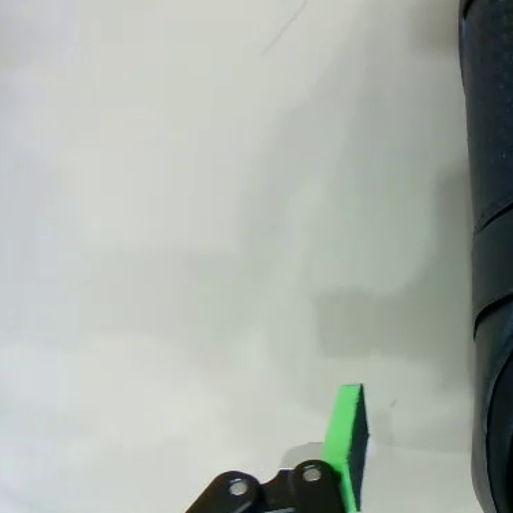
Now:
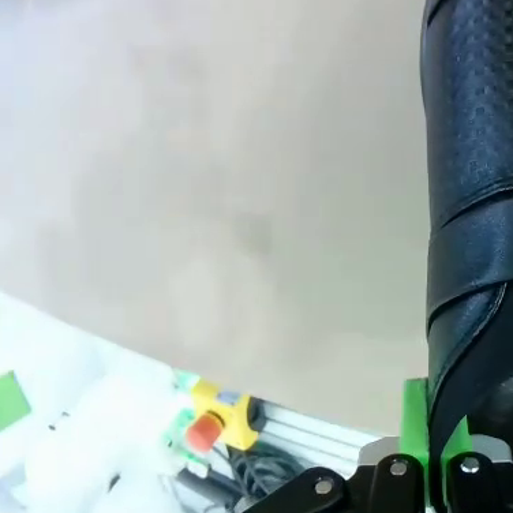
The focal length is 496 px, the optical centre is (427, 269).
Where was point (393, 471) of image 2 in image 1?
on the gripper
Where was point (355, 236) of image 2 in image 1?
out of view
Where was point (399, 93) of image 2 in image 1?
[54, 472]
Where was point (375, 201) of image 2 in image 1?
out of view
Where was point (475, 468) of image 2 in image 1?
on the gripper
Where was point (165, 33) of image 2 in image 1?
out of view
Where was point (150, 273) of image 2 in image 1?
out of view
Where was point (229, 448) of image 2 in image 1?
out of view
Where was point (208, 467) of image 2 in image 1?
out of view
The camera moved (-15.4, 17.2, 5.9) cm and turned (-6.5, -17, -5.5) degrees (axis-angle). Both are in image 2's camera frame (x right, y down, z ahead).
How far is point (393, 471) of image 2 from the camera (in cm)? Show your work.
Match in image 1: it moves with the camera, so can't triangulate
Depth: about 9.8 cm
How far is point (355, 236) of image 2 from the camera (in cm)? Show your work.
Match in image 1: out of view, so can't triangulate
Depth: about 29.3 cm
